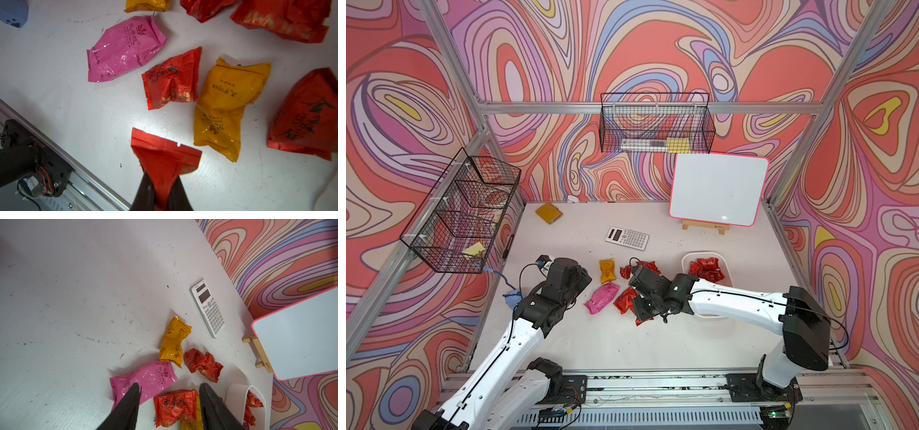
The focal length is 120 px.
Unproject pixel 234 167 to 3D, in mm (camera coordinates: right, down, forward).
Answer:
(100, 82, 168)

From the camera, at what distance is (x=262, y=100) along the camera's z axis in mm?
155

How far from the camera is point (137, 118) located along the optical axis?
198 mm

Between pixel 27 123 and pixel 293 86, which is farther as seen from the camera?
pixel 27 123

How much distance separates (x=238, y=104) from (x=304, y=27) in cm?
9.4

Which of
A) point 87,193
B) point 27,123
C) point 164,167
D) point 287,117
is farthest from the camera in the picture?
point 27,123

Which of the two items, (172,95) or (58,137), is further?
(58,137)

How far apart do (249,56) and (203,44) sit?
61 millimetres

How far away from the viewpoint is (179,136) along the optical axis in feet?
0.603

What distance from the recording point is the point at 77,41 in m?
0.218

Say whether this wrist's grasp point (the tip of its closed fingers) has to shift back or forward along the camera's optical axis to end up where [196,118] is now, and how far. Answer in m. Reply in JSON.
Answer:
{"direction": "forward", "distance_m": 0.058}

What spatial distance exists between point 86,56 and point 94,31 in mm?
44

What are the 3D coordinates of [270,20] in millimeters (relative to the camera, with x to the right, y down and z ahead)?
(113, -85, 126)

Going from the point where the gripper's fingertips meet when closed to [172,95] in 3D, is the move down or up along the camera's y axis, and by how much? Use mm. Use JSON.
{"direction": "up", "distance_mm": 62}

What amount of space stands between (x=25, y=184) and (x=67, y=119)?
0.147 metres

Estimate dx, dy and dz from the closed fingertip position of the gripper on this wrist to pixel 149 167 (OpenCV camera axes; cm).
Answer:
(-1.0, -1.3, -1.8)

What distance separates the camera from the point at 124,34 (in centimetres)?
16.3

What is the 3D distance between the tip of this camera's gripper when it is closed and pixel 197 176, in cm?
11.1

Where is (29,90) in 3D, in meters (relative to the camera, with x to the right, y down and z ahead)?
(-0.291, -0.031, 0.255)

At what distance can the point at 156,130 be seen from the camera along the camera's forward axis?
0.192 metres

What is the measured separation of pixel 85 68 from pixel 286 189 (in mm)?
353

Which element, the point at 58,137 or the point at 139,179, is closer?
the point at 139,179

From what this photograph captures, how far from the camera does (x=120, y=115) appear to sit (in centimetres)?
20.6

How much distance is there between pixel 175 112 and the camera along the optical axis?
0.183 metres

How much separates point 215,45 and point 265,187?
0.193 m

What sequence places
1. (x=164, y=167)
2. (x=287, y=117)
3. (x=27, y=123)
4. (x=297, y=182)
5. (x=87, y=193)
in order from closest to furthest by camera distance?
(x=164, y=167) < (x=287, y=117) < (x=297, y=182) < (x=87, y=193) < (x=27, y=123)

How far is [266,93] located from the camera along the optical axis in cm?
15.4
